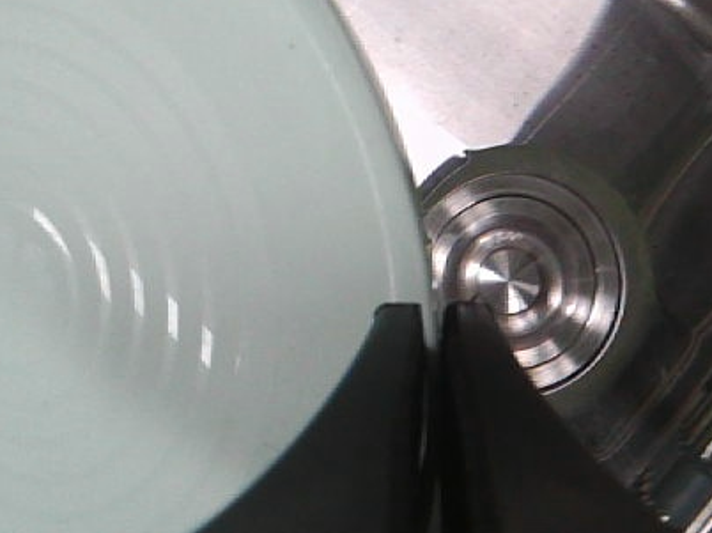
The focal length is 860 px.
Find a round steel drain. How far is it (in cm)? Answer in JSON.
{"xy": [525, 273], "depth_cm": 44.3}
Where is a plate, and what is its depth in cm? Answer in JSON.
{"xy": [85, 197], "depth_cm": 14.8}
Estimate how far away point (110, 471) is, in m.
0.15
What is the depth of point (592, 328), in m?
0.43
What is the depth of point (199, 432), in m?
0.14
